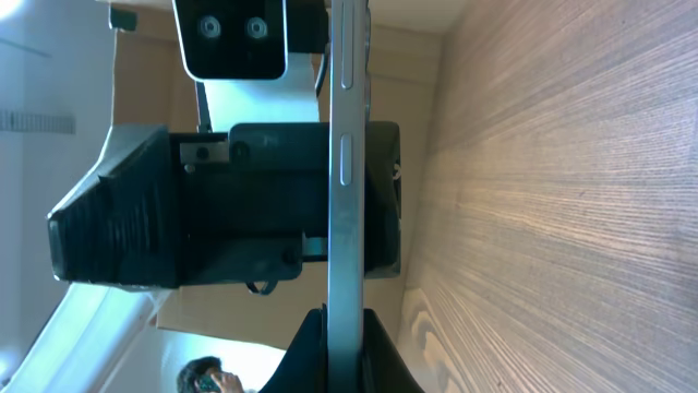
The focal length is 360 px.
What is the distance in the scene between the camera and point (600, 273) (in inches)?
10.07

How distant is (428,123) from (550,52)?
0.45 m

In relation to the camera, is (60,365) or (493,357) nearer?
(60,365)

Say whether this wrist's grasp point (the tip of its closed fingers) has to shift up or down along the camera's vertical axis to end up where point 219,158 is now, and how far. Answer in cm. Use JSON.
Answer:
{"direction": "up", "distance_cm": 5.0}

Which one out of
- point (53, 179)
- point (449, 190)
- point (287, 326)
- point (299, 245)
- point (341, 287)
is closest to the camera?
point (341, 287)

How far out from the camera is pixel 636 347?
0.22 meters

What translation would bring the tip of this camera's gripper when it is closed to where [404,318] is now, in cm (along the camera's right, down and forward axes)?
(13.2, 24.2, 70.3)

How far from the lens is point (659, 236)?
0.21 m

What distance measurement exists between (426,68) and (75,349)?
2.519 ft

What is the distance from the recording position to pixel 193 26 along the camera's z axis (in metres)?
0.14

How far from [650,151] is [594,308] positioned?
116mm

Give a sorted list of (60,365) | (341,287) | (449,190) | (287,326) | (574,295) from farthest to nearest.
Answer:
(287,326) → (449,190) → (574,295) → (60,365) → (341,287)

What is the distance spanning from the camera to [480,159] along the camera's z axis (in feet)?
1.64

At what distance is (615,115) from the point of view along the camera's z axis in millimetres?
262

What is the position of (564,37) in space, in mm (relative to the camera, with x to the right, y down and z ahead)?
(211, -152, 339)

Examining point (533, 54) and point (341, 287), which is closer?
point (341, 287)

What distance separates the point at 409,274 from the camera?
804 mm

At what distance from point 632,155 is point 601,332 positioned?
0.13 metres

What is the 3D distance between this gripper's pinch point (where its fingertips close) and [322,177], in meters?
0.06

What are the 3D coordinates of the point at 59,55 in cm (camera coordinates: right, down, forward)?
(-214.6, -105.0, 262.5)

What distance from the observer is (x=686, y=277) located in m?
0.20

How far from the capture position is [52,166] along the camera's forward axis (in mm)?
2600

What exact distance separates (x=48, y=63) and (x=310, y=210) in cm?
345.8

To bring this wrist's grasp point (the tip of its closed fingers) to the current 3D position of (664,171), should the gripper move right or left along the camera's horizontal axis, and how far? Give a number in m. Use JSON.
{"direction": "right", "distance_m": 0.198}

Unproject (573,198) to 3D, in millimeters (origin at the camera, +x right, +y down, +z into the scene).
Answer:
(192, 2, 297)

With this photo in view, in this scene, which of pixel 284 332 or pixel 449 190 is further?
pixel 284 332

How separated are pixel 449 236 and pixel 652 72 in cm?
37.5
